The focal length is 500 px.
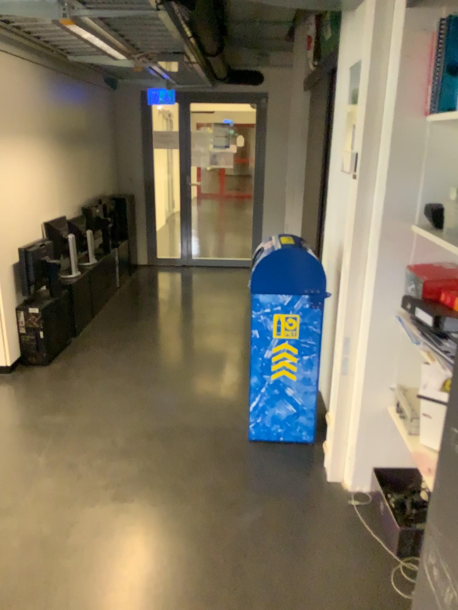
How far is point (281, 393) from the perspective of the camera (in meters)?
2.61

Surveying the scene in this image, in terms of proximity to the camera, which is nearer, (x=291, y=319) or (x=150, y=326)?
(x=291, y=319)

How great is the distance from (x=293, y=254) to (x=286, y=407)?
0.82 meters

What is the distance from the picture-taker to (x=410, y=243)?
6.46ft

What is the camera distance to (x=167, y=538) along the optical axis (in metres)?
2.05

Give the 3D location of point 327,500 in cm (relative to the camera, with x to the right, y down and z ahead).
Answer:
(45, 92, 227)

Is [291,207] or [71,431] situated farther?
[291,207]

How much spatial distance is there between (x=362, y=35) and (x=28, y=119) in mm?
2337

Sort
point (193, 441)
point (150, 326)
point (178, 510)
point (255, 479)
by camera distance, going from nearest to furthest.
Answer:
1. point (178, 510)
2. point (255, 479)
3. point (193, 441)
4. point (150, 326)

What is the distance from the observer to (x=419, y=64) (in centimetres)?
174

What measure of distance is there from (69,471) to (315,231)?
2.76 m

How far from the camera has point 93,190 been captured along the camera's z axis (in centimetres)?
499

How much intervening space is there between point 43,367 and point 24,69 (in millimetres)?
2059

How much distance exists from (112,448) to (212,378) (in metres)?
0.97

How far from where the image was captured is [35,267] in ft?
11.8

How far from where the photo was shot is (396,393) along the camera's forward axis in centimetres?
207

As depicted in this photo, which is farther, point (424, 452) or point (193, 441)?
point (193, 441)

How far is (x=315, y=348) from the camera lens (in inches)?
100.0

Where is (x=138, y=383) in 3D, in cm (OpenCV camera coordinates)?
(-60, 57, 334)

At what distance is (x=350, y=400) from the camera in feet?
7.39

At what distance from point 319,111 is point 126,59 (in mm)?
1569

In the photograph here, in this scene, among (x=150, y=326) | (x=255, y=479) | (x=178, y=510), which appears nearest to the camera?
(x=178, y=510)

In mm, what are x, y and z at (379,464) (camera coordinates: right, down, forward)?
(689, 759, 2275)
